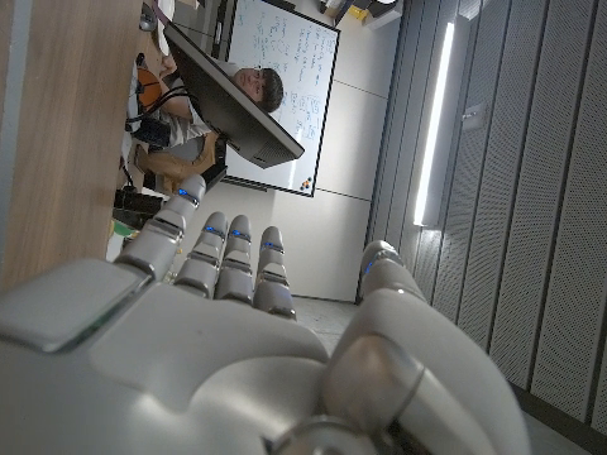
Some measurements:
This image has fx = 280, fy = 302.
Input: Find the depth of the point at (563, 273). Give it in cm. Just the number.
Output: 117.5
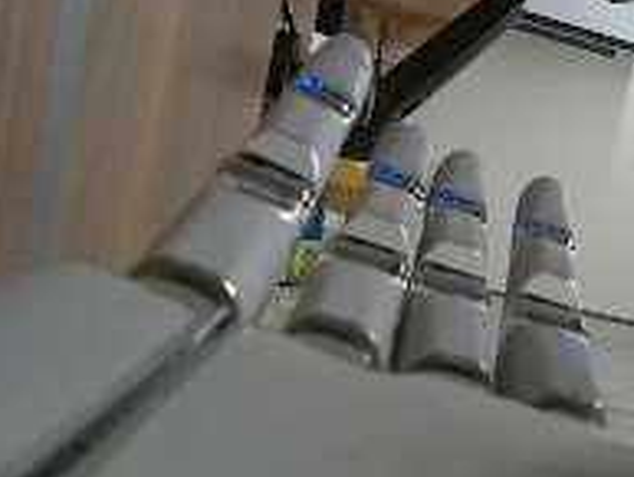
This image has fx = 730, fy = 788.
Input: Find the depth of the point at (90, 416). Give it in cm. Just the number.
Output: 7.2
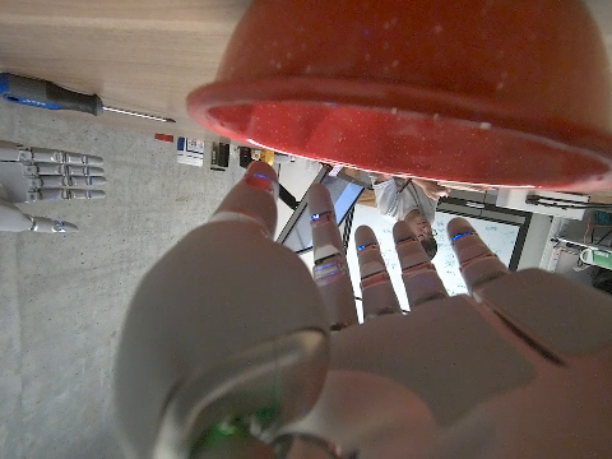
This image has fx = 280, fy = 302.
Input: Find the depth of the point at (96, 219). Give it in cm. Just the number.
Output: 114.5
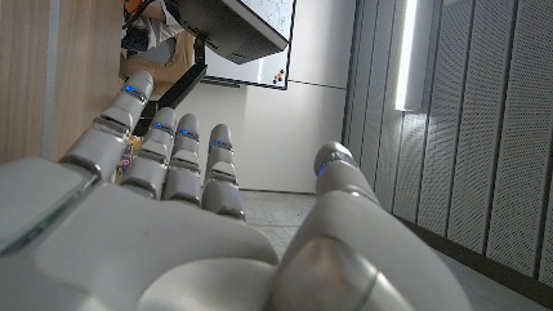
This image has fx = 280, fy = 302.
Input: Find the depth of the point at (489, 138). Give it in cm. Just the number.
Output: 148.3
